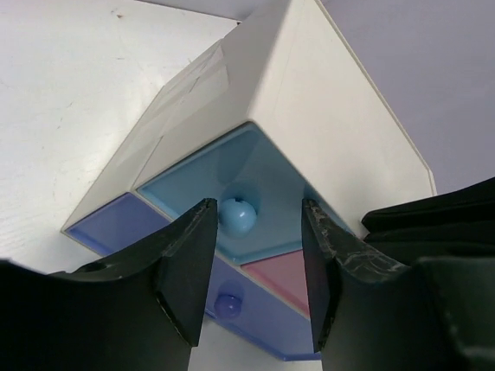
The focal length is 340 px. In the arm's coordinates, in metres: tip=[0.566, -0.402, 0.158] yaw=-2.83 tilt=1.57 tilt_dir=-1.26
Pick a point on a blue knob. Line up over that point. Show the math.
Blue knob: at (237, 214)
Where the gripper would land: (258, 205)
Offset right in the image ≈ -0.004 m
Offset up in the image ≈ -0.003 m
Image right, in the arm's axes = (cos(yaw), sin(yaw)) = (cos(-2.83), sin(-2.83)) = (-0.952, -0.307)
Image up, in the arm's axes = (-sin(yaw), cos(yaw)) = (0.307, -0.952)
Move = offset right × image right + offset up × image up = -0.004 × (-0.952, -0.307) + (-0.003) × (0.307, -0.952) = (0.003, 0.004) m
Goal = tip + move = (0.566, -0.402) + (0.003, 0.004) = (0.569, -0.398) m
Length of the move = √(0.003² + 0.004²) = 0.005 m
Lined up already (within 0.02 m)? 0.005 < 0.02, so yes
